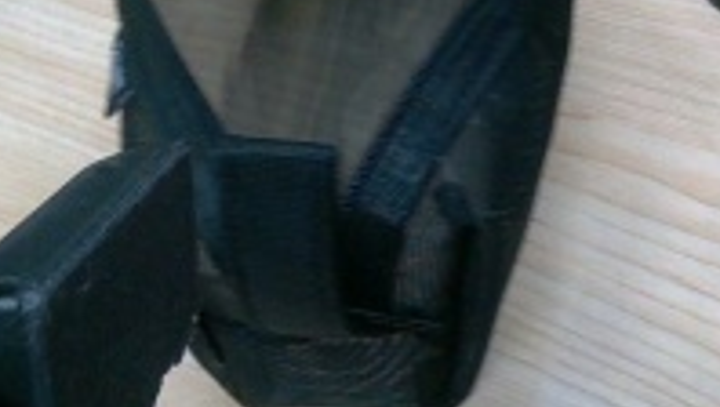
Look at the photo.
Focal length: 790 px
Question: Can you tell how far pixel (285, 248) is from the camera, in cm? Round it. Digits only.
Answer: 12

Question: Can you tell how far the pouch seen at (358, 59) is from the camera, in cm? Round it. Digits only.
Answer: 26

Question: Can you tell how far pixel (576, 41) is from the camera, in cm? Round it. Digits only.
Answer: 25

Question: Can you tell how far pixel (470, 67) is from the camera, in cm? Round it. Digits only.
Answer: 15

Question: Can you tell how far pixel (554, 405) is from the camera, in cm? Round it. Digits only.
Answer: 17

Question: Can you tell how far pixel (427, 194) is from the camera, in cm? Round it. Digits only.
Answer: 14

